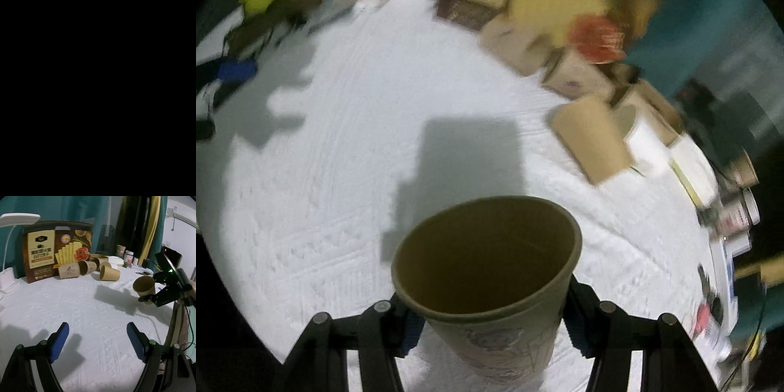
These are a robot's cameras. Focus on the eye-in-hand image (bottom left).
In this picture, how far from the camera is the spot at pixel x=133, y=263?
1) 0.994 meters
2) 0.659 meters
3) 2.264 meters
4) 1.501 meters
2
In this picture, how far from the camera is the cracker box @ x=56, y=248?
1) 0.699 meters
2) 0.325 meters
2
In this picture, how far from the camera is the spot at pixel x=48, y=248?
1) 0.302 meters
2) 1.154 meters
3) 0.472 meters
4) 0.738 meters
1
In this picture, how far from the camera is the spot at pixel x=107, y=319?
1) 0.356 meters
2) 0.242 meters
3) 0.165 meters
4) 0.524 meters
2
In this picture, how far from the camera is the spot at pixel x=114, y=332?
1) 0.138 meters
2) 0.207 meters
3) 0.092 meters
2
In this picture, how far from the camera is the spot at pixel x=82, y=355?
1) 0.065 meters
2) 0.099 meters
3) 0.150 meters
3
